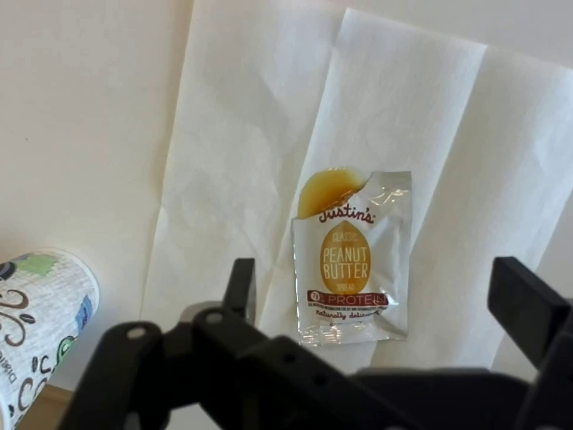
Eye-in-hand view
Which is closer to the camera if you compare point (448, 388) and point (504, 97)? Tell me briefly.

Of point (448, 388) and point (504, 97), the shallower in depth is point (448, 388).

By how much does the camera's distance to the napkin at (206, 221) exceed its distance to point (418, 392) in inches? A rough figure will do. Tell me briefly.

Relative to point (418, 392), the napkin at (206, 221) is further back by 7 inches.

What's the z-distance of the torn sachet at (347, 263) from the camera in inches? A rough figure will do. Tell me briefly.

The estimated depth of the torn sachet at (347, 263) from the camera is 11 inches.

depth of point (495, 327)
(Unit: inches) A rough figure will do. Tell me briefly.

From the lens, point (495, 327) is about 11 inches away.

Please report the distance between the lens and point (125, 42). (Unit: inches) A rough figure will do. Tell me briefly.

From the lens, point (125, 42) is about 10 inches away.

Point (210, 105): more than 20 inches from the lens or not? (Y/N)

N

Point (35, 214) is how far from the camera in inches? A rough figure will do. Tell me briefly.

The distance from the camera to point (35, 214) is 11 inches.

